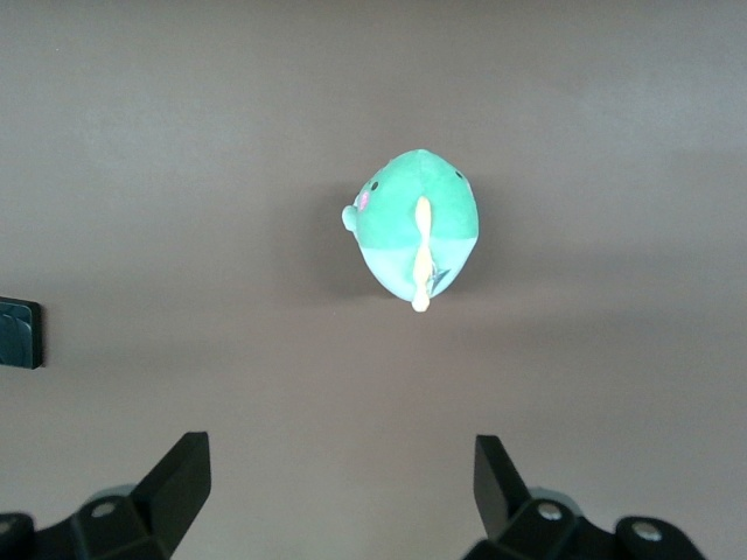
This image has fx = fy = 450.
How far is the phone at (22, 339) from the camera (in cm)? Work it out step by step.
True span ≈ 8.8 cm
Edge pixels: (22, 300), (22, 368)
Apparent span = 368 - 300 = 68 px
Depth = focal length · true span / apparent span = 450 · 8.8 / 68 = 58.2 cm
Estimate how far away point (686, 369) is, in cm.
55.7
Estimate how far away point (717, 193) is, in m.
0.512
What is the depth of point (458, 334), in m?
0.553
